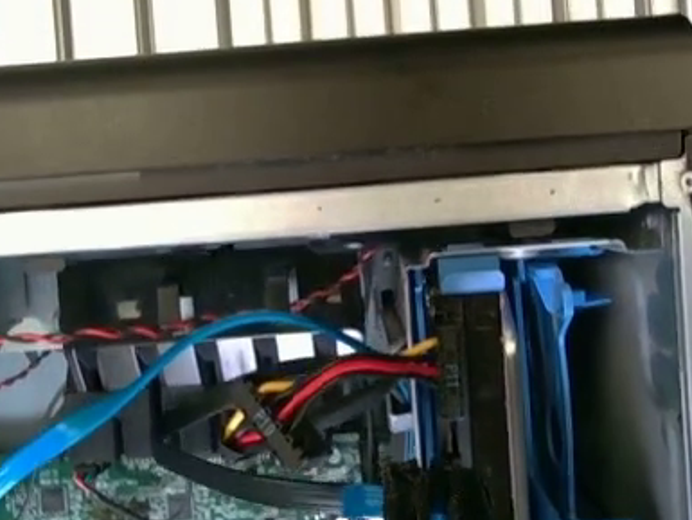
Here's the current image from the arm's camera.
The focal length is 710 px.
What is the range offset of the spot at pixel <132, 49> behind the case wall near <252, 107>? 17.3 centimetres
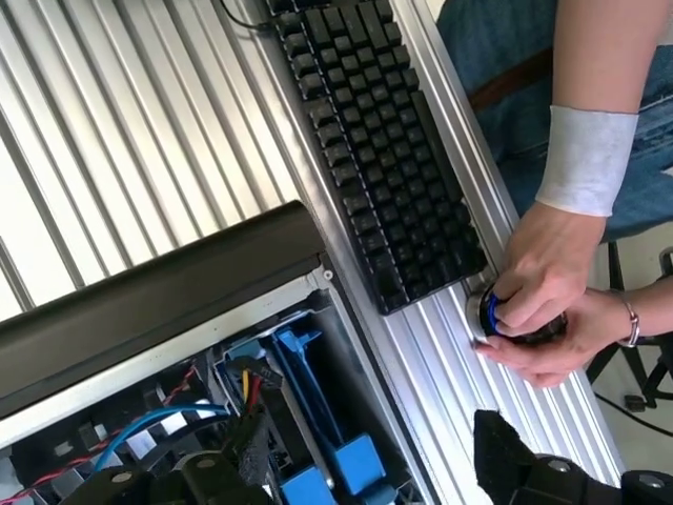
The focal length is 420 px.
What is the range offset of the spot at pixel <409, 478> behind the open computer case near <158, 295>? 4.3 centimetres
